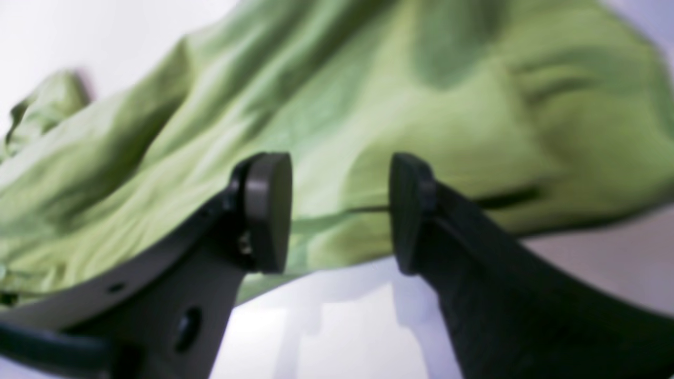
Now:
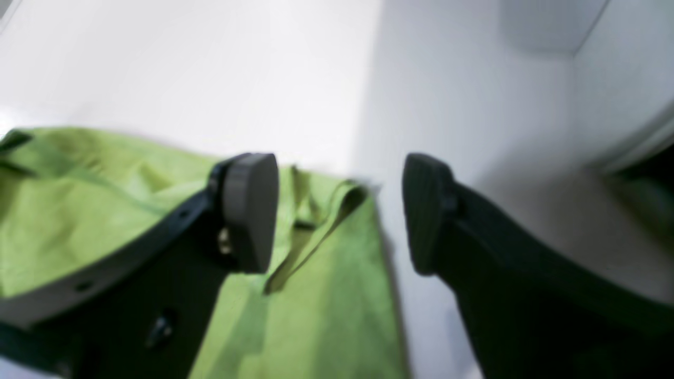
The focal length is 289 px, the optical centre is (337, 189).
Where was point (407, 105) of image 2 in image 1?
out of view
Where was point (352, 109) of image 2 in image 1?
out of view
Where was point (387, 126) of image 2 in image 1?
out of view
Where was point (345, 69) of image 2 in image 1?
out of view
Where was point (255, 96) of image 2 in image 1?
out of view
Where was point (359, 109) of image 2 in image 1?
out of view
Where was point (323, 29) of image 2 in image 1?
out of view
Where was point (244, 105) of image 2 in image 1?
out of view
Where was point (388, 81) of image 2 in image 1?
out of view
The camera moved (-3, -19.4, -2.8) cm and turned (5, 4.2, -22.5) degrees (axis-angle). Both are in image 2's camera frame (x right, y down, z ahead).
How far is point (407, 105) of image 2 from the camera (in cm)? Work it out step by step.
Match in image 1: out of view, so can't triangulate
Depth ≈ 27.2 cm
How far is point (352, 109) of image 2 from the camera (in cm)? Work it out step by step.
Match in image 1: out of view, so can't triangulate
Depth ≈ 28.1 cm
